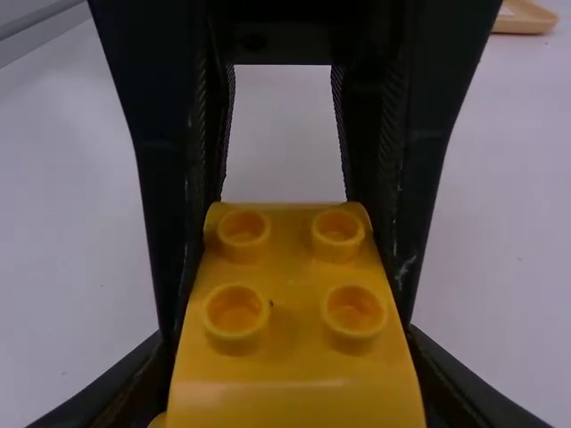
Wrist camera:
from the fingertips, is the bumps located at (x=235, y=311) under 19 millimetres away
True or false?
False
